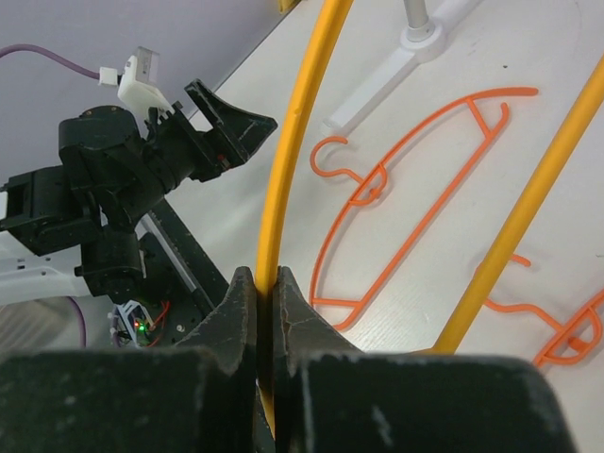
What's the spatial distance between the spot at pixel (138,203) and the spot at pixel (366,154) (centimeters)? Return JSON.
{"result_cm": 30.0}
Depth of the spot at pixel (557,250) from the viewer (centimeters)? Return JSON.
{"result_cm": 42.0}
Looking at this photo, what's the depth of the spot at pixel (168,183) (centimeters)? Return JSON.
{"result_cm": 42.6}
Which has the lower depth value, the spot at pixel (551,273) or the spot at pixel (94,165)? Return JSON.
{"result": "spot at pixel (94,165)"}
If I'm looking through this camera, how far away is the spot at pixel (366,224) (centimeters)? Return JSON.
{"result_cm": 51.1}
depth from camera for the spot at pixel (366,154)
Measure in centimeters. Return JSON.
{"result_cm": 55.0}
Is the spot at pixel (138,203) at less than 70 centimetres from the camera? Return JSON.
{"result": true}
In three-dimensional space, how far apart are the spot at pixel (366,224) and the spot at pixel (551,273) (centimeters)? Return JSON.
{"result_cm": 19.6}
